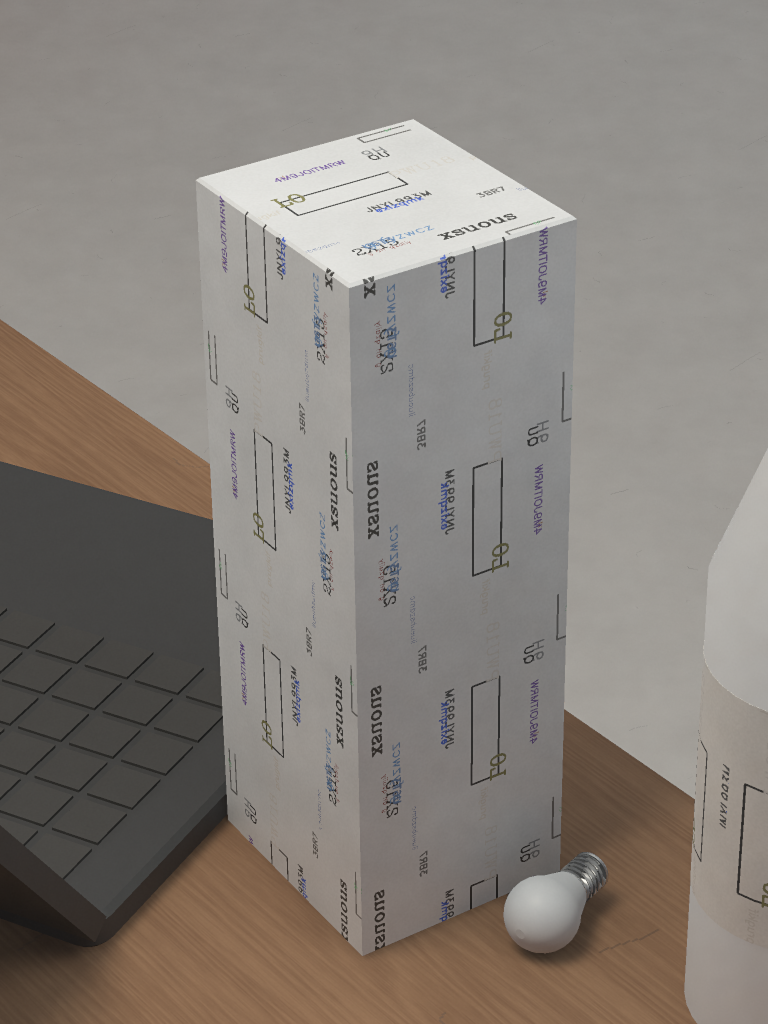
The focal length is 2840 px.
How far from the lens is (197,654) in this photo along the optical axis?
3.015 ft

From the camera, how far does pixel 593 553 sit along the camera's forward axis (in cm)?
225.8

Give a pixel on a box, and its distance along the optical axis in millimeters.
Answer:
[390,520], 739 millimeters

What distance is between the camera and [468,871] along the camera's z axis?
0.817 meters

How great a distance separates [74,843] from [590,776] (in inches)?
6.39

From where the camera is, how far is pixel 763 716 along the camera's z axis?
71.3cm

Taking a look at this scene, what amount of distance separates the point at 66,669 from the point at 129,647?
2.3cm

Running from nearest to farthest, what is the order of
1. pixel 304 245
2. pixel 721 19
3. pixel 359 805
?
pixel 304 245 < pixel 359 805 < pixel 721 19

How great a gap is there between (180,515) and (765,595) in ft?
1.104

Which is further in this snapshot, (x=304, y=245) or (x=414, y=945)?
(x=414, y=945)

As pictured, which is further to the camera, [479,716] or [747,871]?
[479,716]

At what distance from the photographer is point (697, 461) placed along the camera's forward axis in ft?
7.803

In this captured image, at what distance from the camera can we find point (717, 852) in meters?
0.747

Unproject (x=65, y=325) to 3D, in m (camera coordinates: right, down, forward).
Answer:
(-0.291, -0.171, 2.600)

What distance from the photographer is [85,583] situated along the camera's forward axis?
3.136 ft

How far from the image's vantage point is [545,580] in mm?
782

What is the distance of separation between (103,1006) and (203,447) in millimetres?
1628

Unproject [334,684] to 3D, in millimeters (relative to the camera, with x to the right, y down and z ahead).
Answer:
(-13, 47, 771)
